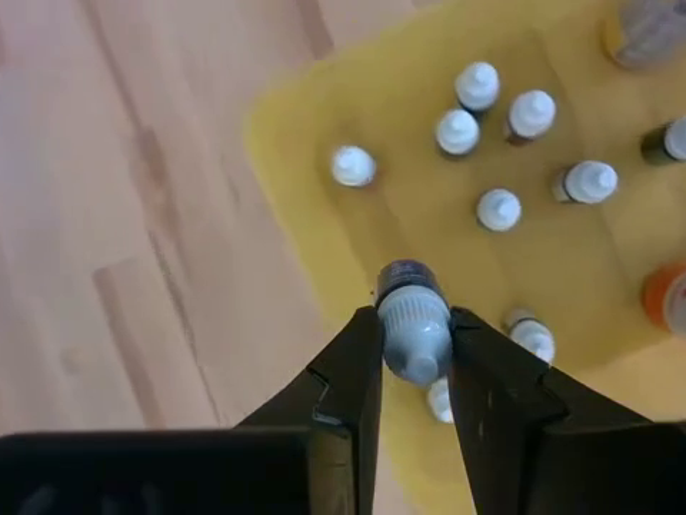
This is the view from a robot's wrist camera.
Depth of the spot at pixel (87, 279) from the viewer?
11.0 in.

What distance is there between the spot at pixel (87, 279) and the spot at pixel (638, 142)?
12.0 in.

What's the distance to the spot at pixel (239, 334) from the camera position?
10.4 in.

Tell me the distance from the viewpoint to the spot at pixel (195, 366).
10.6 in.

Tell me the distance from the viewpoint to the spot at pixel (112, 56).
10.4 in.

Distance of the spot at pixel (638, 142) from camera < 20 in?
Yes.

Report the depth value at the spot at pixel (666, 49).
7.2 in.

